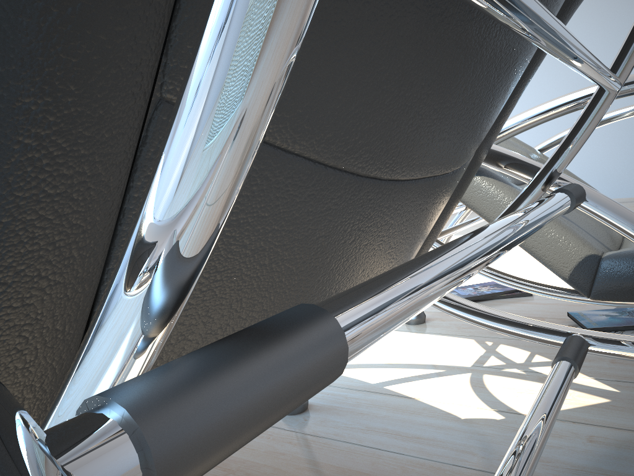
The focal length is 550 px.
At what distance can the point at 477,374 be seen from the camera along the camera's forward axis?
1.45 m

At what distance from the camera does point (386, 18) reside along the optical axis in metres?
0.28

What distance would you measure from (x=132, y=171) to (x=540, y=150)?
5.26 feet

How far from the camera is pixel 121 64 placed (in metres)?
0.21

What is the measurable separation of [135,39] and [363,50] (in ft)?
0.41

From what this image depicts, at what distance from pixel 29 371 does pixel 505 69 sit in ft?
1.27

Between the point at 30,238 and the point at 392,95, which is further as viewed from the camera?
the point at 392,95

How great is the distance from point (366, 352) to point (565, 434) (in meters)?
0.71

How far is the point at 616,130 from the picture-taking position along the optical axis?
5.09 metres

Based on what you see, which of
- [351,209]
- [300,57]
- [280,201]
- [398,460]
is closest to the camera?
[300,57]

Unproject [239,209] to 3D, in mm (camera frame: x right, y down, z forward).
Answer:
(-43, -16, 305)

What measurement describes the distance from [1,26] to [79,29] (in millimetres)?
24

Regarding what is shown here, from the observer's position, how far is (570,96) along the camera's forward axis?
0.90 meters

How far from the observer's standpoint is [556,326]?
0.78m

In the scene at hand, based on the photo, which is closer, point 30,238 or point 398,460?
point 30,238

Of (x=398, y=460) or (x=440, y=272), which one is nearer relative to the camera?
(x=440, y=272)

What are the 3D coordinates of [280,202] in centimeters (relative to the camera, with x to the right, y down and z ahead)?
(-2, -2, 32)

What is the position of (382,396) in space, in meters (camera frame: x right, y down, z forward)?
(0.16, 0.40, 1.37)

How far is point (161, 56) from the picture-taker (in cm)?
30

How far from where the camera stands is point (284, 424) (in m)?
1.27

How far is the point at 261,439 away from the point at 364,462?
0.26 metres

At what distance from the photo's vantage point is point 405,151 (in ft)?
1.23

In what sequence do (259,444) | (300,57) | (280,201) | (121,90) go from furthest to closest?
(259,444) → (280,201) → (300,57) → (121,90)
